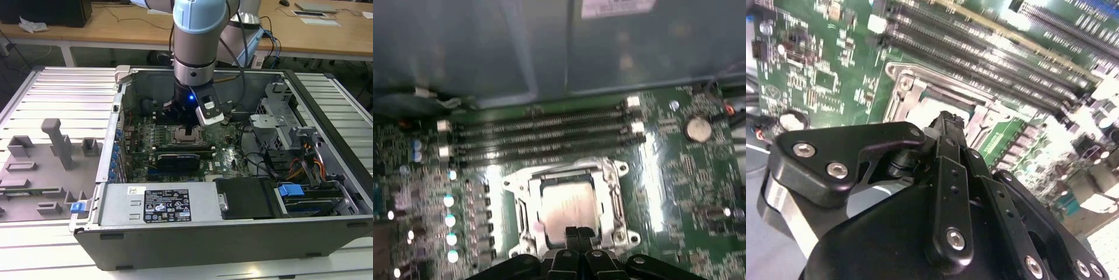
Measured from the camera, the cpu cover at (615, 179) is 19cm away.
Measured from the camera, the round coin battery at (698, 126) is 19cm away.
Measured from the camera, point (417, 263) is 18cm away.
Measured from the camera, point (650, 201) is 19cm away.
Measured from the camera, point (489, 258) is 18cm away.
